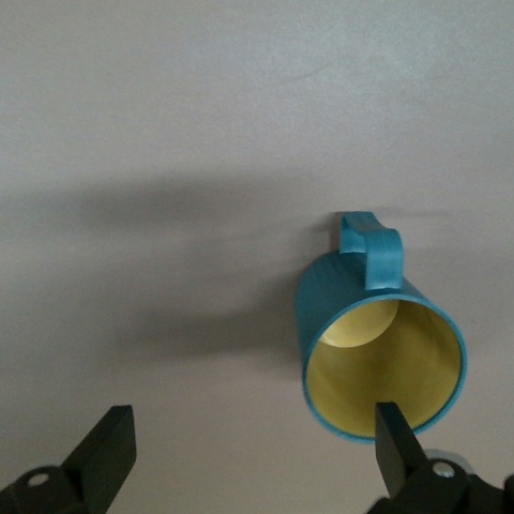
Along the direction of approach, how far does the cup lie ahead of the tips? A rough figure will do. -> 5 inches
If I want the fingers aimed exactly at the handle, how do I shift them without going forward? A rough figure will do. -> 2 inches right / 3 inches up
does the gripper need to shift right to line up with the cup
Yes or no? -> yes
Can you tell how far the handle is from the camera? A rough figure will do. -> 8 inches
